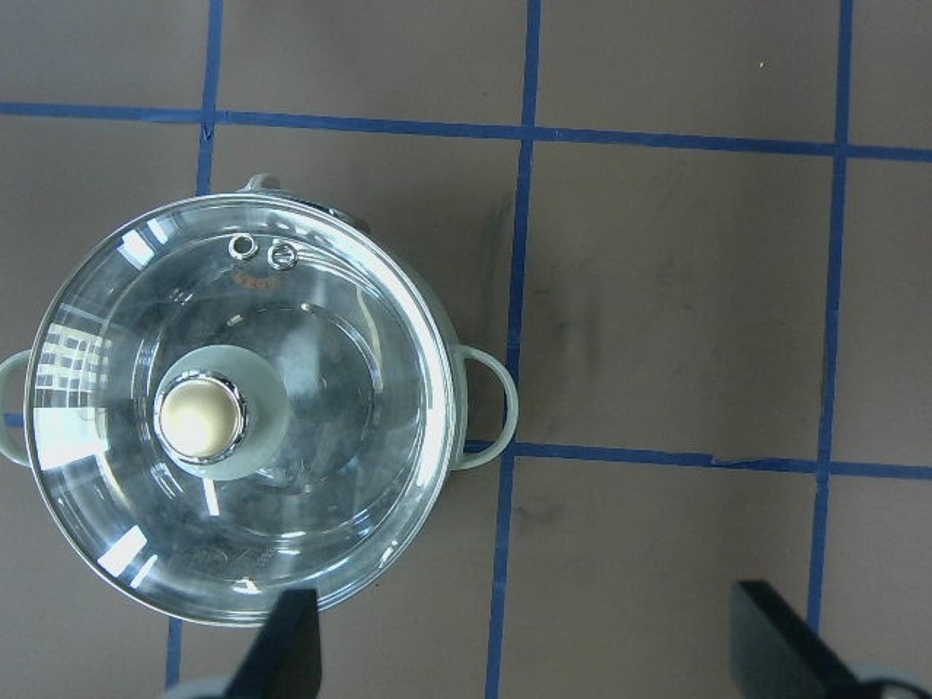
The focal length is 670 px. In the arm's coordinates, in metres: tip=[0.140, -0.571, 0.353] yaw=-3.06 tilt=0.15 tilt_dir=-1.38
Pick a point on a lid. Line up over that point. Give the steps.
Lid: pixel (241, 407)
Going straight down, the gripper lands at: (495, 450)
Error right in the image ≈ -0.123 m
Error up in the image ≈ 0.043 m
Image right, in the arm's axes = (cos(yaw), sin(yaw)) = (cos(-3.06), sin(-3.06)) = (-0.997, -0.082)
Image up, in the arm's axes = (-sin(yaw), cos(yaw)) = (0.082, -0.997)
Move = error right · image right + error up · image up = -0.123 · (-0.997, -0.082) + 0.043 · (0.082, -0.997) = (0.126, -0.033) m
New position = tip + move = (0.140, -0.571) + (0.126, -0.033) = (0.266, -0.604) m
Length of the move = √(0.126² + (-0.033)²) = 0.130 m
Lined up before moving (within 0.02 m)? 0.130 ≥ 0.02, so no
